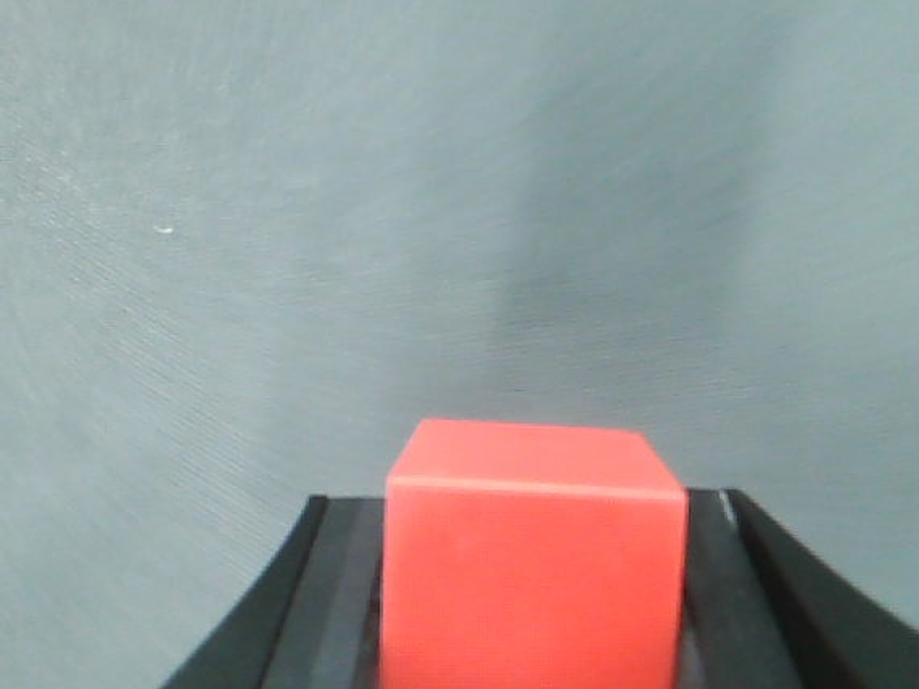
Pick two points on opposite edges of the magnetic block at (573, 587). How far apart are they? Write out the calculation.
True size ≈ 3.3 cm
Edge pixels: (383, 580), (682, 592)
Size in pixels = √((682 − 383)² + (592 − 580)²) = 299 px
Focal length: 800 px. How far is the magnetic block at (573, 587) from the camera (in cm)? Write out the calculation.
Depth = focal length × true size / size in pixels = 800 × 3.3 / 299 = 8.8 cm
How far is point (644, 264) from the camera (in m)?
0.218
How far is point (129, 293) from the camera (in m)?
0.214
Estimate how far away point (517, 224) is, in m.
0.218
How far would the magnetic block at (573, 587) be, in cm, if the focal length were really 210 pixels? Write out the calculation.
Depth = focal length × true size / size in pixels = 210 × 3.3 / 299 = 2.3 cm
